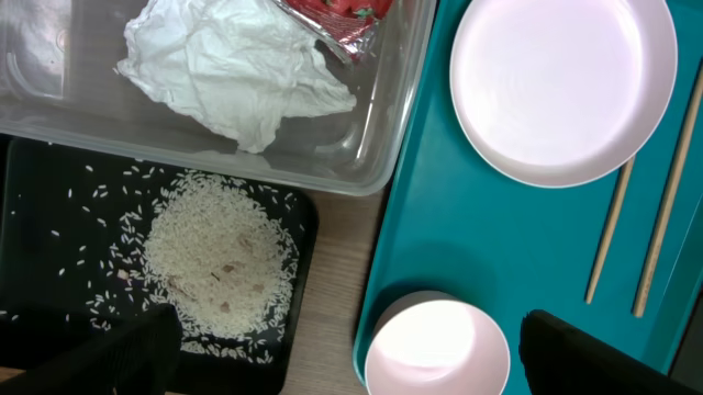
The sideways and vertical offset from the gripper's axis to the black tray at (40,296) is 27 centimeters to the left and 14 centimeters down.
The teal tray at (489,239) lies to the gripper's right.
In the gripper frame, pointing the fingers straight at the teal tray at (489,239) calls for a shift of 12 centimeters to the right and 10 centimeters down.
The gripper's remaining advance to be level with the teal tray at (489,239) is 20 centimeters.
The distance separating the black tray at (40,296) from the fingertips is 35 centimeters.
